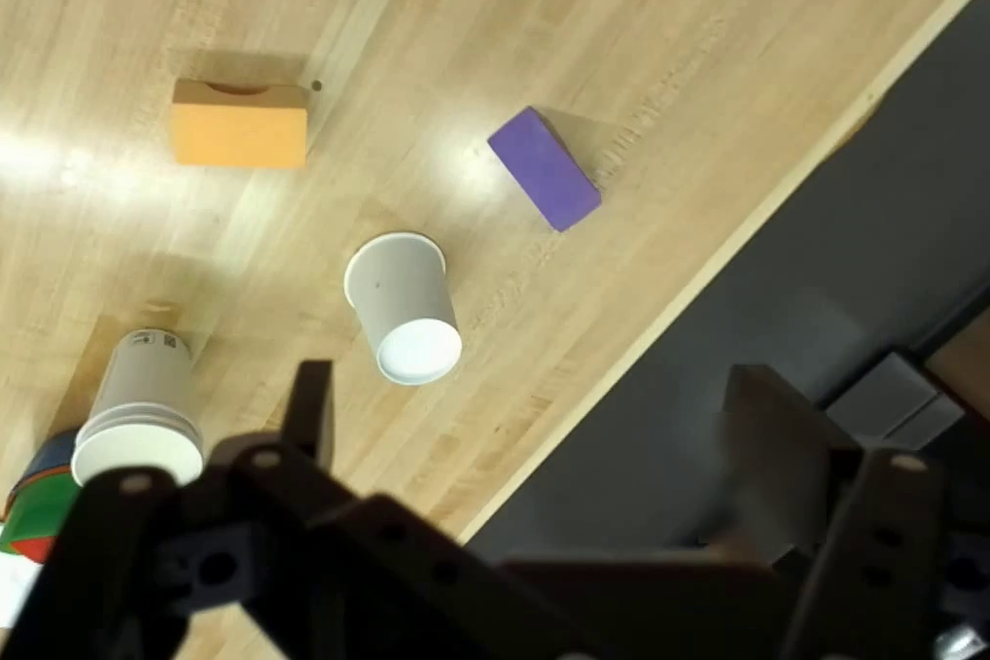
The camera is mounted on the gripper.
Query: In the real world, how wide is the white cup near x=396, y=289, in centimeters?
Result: Best guess: 6.4 cm.
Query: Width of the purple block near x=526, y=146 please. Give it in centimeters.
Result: Looks like 3.7 cm.
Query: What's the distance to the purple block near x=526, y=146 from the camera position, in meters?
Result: It's about 0.488 m away.
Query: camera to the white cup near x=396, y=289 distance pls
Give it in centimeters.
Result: I'd estimate 48.2 cm.
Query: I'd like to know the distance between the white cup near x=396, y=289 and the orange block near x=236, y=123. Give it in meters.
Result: Roughly 0.149 m.
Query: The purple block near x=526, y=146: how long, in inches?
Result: 3.4 in.
